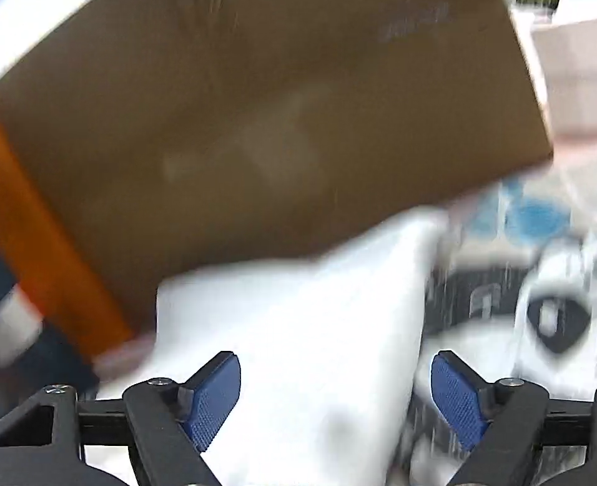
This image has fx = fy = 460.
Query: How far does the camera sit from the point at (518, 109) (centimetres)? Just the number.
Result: 31.4
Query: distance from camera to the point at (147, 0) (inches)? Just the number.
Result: 11.6
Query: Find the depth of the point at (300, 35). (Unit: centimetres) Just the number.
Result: 30.3
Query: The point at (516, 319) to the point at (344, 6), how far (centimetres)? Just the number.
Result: 23.0
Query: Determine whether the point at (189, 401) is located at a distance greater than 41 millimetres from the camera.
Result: yes
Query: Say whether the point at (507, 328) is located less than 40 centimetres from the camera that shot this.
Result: yes
